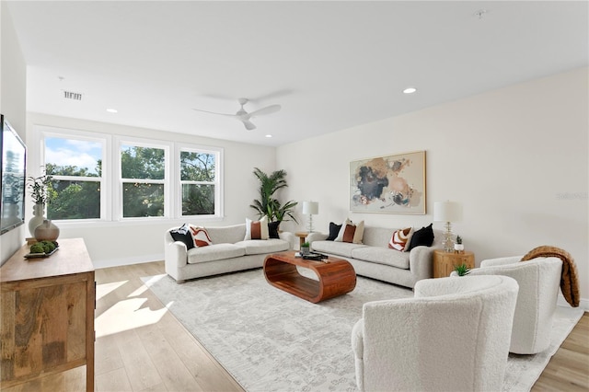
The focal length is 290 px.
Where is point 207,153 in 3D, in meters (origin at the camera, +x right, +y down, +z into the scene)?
(-2.01, -0.99, 6.71)

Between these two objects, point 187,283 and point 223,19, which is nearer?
point 223,19

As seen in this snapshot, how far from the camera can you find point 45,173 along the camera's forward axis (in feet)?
15.8

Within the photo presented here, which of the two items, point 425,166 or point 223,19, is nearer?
point 223,19

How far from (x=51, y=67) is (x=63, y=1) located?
138 centimetres

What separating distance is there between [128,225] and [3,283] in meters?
4.30

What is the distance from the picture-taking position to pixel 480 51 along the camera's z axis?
2850mm

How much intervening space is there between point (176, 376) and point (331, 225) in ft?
12.8

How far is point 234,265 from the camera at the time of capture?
4715mm

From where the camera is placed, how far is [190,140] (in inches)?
249

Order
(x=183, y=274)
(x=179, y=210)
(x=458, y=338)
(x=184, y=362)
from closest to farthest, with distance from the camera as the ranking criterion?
(x=458, y=338) → (x=184, y=362) → (x=183, y=274) → (x=179, y=210)

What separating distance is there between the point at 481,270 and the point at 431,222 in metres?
2.43

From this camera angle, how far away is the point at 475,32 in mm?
2535

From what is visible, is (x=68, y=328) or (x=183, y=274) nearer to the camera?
(x=68, y=328)

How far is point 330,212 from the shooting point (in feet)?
20.4

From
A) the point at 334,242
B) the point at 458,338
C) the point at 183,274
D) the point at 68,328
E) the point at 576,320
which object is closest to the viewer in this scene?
the point at 458,338

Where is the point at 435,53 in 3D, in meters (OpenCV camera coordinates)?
(1.41, -1.42, 2.90)

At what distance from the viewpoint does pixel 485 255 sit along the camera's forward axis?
3977 mm

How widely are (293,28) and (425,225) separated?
3.55m

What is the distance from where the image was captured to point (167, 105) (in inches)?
172

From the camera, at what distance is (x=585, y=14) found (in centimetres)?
230

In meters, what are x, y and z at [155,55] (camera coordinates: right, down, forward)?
(-1.39, -1.41, 2.92)

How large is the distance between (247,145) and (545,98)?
5606 mm
